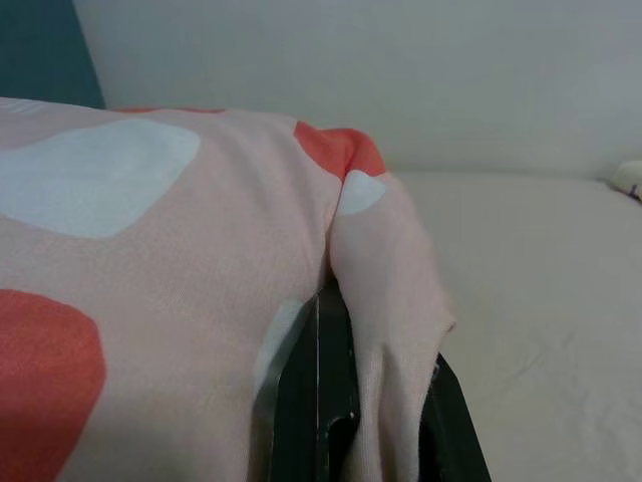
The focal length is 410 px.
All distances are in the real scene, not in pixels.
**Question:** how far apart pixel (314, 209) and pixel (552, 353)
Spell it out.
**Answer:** Forty-four centimetres.

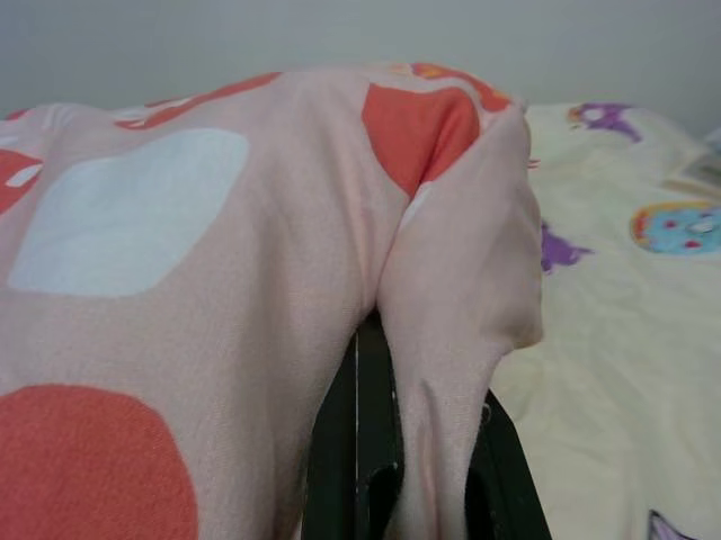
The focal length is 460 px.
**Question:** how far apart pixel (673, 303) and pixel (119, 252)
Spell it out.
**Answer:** Forty-eight centimetres.

